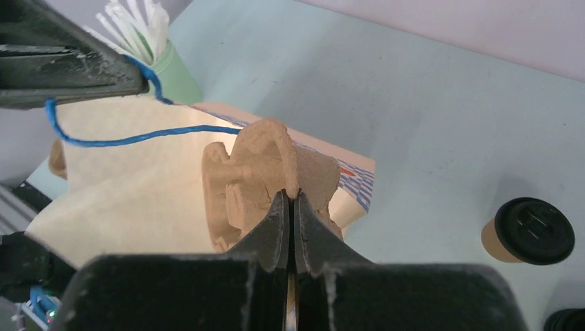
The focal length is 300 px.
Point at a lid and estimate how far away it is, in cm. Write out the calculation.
Location: (534, 232)
Endpoints: (516, 256), (553, 206)
Span in pixels = √((553 - 516)² + (256 - 206)²) = 62 px
Physical span ≈ 8.3 cm
Distance = focal length · physical span / span in pixels = 300 · 8.3 / 62 = 40.2 cm
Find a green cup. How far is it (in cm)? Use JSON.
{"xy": [181, 89], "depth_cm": 59.2}
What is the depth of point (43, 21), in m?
0.152
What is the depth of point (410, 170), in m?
0.537
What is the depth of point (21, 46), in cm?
15.0
